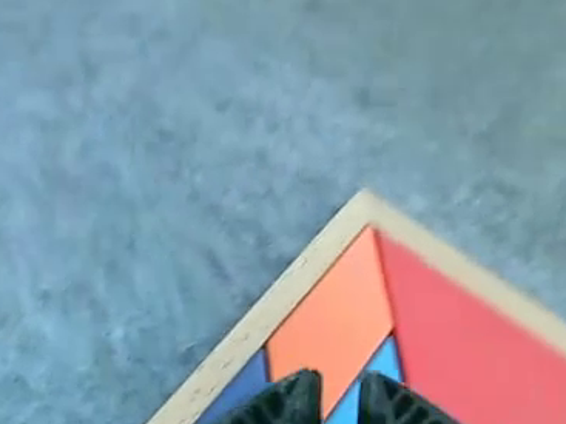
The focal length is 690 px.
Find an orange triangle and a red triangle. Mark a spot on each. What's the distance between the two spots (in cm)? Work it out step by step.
Orange triangle: at (340, 324), depth ≈ 19.4 cm
Red triangle: at (494, 375), depth ≈ 19.2 cm
Difference across the image ≈ 4.5 cm
Depth difference = 19.4 − 19.2 = 0.2 cm
Straight-line distance = √(difference across the image² + depth difference²) = √(4.5² + 0.2²) = 4.5 cm
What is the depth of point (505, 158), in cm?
23.8
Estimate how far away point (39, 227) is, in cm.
20.2
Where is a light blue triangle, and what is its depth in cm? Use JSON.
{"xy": [343, 421], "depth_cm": 18.2}
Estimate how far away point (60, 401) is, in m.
0.180
